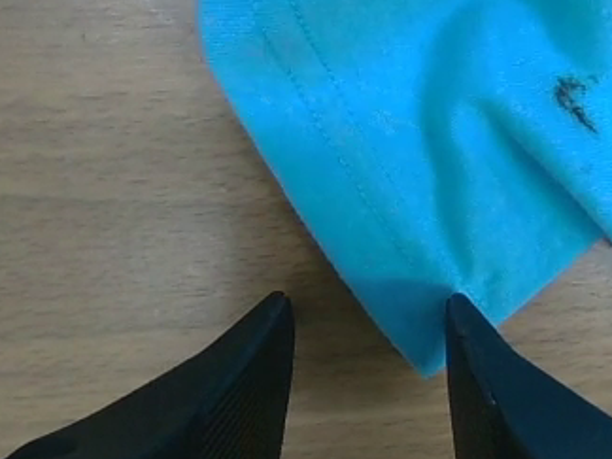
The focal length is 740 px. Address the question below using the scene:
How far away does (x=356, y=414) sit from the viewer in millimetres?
162

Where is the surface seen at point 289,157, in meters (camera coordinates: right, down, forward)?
(-0.003, -0.013, 0.136)

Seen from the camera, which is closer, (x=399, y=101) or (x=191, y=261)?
(x=399, y=101)

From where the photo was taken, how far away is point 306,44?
128 millimetres

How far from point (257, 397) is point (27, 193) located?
0.223 ft

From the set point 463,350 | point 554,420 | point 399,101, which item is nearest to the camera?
point 554,420

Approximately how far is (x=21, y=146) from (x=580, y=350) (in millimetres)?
121

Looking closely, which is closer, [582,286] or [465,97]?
[465,97]

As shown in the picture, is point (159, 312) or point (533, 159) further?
point (159, 312)

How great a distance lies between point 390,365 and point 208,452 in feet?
0.253

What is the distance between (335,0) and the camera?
12.4 cm

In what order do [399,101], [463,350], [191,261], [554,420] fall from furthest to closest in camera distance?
1. [191,261]
2. [399,101]
3. [463,350]
4. [554,420]

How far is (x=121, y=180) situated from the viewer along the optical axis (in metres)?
0.149

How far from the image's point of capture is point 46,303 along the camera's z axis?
159 millimetres

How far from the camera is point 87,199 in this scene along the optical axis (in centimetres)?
15.1

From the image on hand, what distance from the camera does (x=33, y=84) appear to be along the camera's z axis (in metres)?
0.144

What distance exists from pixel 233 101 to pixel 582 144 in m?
0.063

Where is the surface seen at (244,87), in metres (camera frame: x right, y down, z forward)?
(-0.010, -0.025, 0.131)

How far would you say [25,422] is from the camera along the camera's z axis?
0.552 feet

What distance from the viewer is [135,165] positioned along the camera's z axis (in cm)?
14.8

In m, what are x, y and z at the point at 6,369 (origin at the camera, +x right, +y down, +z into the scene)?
(-0.062, 0.029, 0.164)

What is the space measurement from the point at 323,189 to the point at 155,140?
0.112 ft

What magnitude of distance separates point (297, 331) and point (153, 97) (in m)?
0.055
